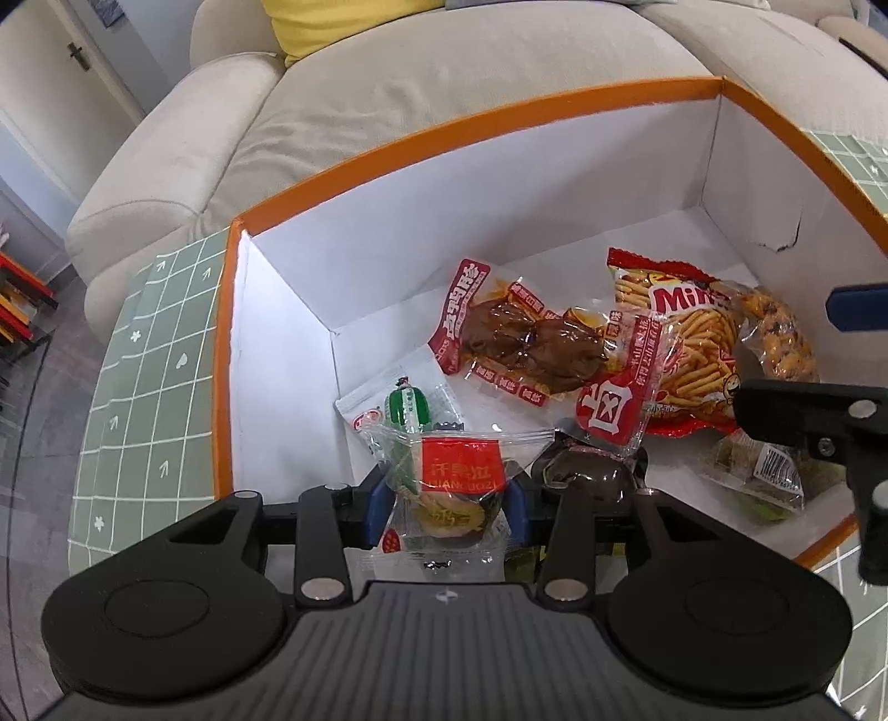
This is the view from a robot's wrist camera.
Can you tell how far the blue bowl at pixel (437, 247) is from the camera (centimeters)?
I can't spot any blue bowl.
Can you see the red label?
yes
Point to the box.
(388, 148)
